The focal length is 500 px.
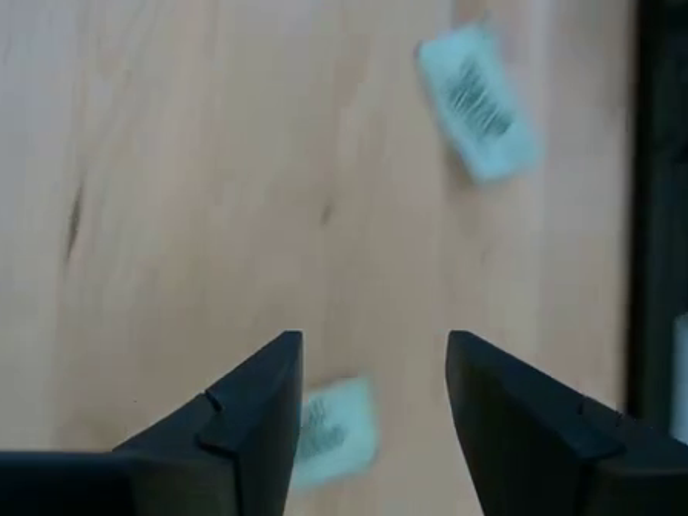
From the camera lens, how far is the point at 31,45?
16.3 cm

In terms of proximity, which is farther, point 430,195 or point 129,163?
point 430,195

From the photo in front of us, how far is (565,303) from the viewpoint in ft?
0.757

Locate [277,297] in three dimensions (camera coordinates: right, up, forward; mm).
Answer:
(-26, -15, 187)

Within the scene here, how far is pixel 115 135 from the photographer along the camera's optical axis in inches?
6.73

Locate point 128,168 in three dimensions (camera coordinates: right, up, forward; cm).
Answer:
(-7.7, 3.2, 17.2)

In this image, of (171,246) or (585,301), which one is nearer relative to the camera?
(171,246)

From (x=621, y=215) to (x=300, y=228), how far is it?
157 mm

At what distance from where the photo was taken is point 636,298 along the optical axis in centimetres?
24.4

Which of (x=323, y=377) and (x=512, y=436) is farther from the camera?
(x=323, y=377)

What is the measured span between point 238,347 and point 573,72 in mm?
194

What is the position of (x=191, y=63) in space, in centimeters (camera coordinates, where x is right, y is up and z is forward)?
(-5.6, 7.1, 18.0)

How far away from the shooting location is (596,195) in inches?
9.38

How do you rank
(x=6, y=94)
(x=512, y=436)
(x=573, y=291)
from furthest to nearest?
(x=573, y=291) > (x=6, y=94) > (x=512, y=436)

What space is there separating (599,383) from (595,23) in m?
0.168

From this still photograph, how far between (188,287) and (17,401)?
0.220ft

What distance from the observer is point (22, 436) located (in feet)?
0.516

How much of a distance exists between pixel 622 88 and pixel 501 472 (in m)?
0.228

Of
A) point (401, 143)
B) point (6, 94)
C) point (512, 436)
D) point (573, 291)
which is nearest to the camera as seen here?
point (512, 436)

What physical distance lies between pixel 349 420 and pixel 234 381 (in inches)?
4.98

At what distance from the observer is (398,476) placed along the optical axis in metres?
0.201

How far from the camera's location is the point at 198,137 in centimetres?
18.0

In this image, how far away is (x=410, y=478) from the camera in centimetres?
20.3
